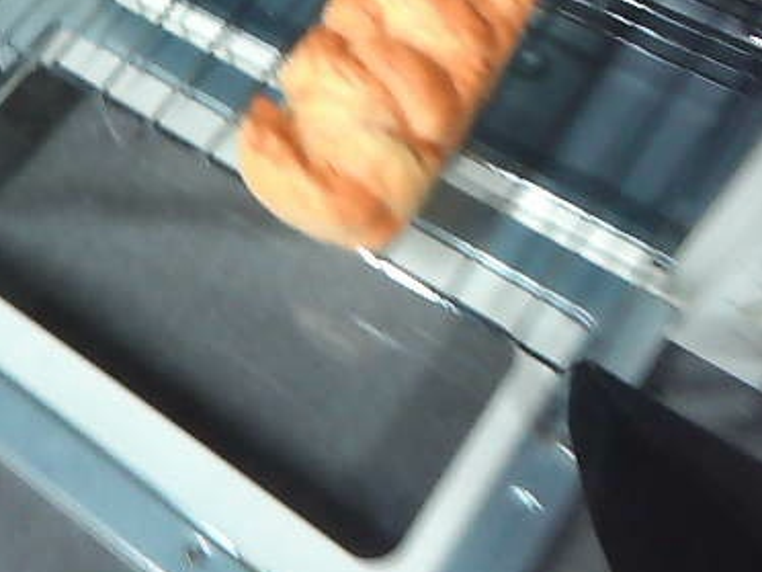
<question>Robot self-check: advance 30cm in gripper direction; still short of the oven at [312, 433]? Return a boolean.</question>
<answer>false</answer>
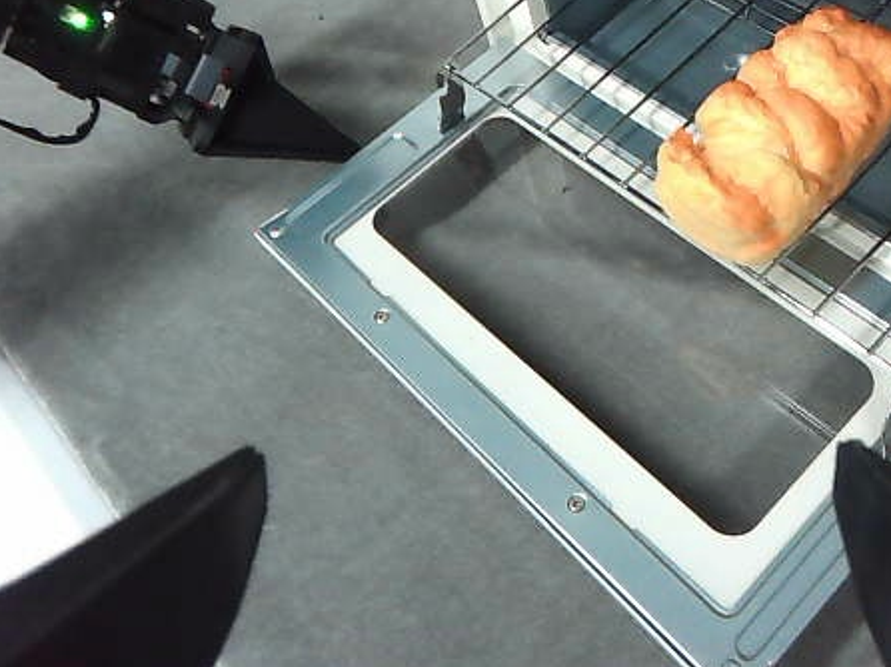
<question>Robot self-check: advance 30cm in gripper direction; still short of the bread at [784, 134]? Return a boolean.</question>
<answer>false</answer>
